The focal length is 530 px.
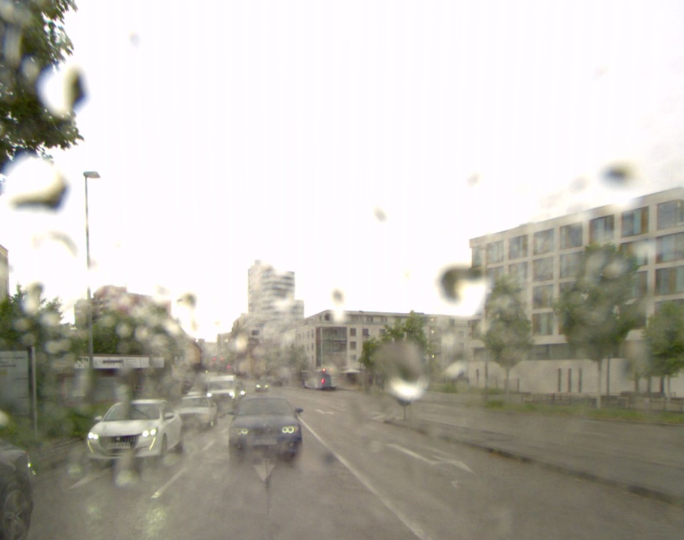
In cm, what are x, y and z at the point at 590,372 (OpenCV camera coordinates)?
(2758, 1202, 6303)

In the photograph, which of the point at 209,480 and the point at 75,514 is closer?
the point at 75,514

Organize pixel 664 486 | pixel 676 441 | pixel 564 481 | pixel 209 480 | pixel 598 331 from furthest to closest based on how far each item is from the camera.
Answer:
pixel 598 331 > pixel 676 441 > pixel 209 480 > pixel 564 481 > pixel 664 486

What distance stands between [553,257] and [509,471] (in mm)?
63021

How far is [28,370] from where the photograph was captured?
12858 mm

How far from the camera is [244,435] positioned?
11.3m

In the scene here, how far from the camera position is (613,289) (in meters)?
26.0

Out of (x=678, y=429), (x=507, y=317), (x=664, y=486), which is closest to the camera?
(x=664, y=486)

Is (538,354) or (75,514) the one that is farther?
(538,354)

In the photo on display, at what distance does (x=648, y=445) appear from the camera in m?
13.0

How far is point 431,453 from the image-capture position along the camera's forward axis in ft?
39.1

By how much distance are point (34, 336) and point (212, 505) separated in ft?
36.8

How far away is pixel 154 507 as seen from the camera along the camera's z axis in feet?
22.6

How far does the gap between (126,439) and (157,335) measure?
5542 centimetres

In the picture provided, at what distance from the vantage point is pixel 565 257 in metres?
67.7

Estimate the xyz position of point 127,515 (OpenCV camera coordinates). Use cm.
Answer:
(-295, 330, 641)

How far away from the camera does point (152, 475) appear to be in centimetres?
1011

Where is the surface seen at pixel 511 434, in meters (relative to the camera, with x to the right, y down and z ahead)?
(4.95, 4.87, 15.70)

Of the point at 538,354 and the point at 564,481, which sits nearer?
the point at 564,481

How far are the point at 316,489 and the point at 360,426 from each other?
39.0 feet

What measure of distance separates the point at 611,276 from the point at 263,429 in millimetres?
20170

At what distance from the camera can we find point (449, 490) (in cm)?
776

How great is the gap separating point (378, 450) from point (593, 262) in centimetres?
1812
